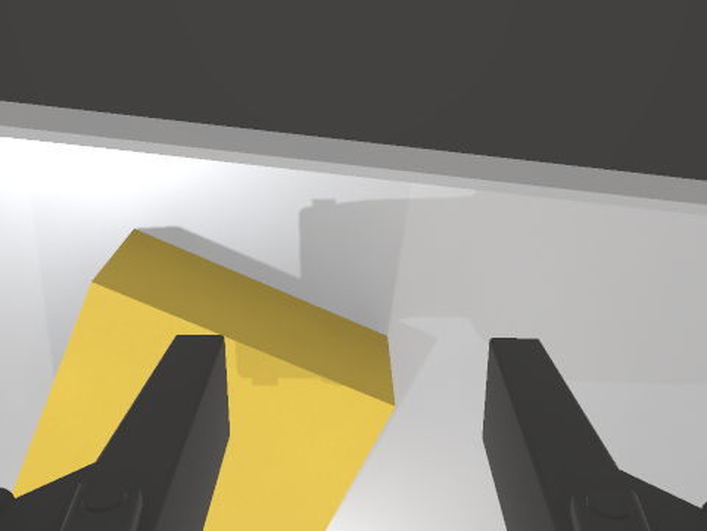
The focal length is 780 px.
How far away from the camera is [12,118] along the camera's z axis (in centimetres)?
17.7

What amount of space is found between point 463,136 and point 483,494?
2.655 feet

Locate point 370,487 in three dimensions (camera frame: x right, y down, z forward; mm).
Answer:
(4, 58, 202)

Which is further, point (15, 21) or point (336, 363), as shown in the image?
point (15, 21)

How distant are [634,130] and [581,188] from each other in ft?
2.831

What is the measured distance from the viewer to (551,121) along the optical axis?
97.0 cm

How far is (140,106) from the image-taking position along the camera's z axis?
3.143 ft

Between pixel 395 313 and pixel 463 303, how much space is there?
1.6 centimetres

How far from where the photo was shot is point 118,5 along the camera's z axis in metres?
0.915

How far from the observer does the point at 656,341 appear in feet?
0.616

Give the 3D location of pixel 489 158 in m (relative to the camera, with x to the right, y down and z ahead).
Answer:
(0.034, -0.027, 0.197)

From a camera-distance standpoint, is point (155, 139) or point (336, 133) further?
point (336, 133)

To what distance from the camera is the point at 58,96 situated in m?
0.952

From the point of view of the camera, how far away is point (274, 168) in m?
0.172

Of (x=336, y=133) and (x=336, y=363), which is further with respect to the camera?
(x=336, y=133)

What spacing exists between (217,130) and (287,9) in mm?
778

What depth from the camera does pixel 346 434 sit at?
159mm
